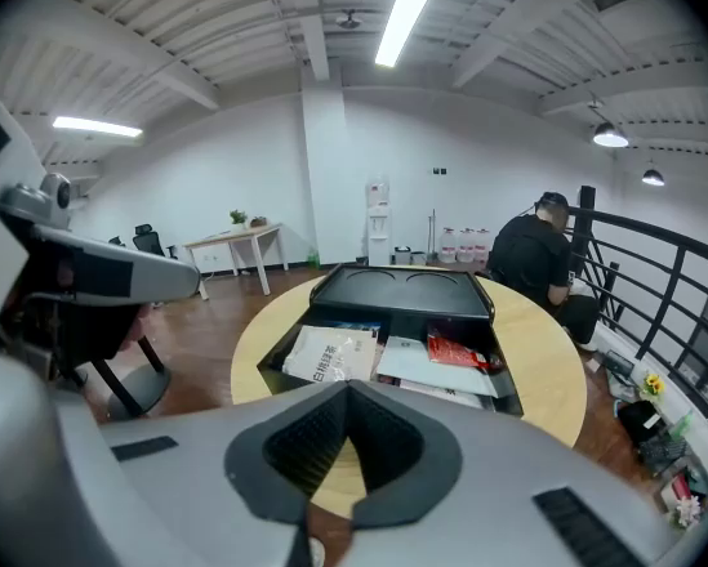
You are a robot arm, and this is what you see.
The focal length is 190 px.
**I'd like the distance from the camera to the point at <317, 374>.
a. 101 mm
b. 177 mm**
b

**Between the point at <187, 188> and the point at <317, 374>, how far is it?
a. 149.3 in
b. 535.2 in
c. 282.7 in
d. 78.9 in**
a

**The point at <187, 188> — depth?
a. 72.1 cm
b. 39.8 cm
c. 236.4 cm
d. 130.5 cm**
c

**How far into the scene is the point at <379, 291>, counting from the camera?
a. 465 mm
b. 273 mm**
b

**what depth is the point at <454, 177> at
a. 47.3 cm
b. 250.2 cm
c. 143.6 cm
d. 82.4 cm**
b

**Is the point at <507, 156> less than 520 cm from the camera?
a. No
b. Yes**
b

